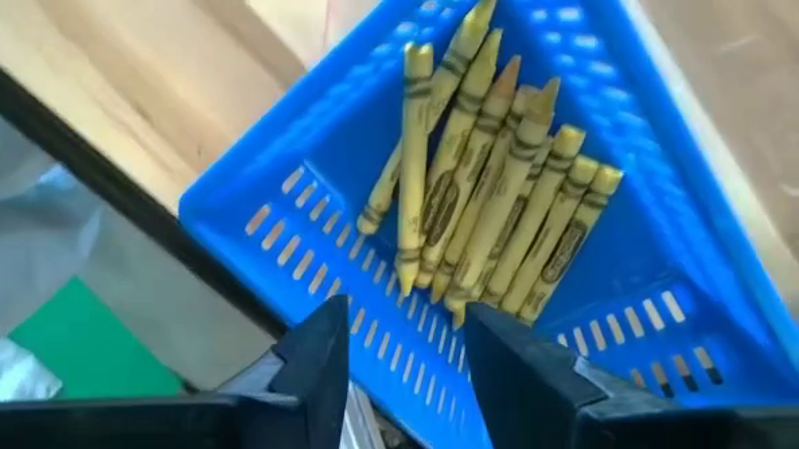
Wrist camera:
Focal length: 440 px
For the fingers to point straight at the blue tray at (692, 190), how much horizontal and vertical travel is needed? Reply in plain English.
Shift it 5.8 cm right and 3.3 cm up.
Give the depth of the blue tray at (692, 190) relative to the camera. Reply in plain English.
9.4 cm, roughly.
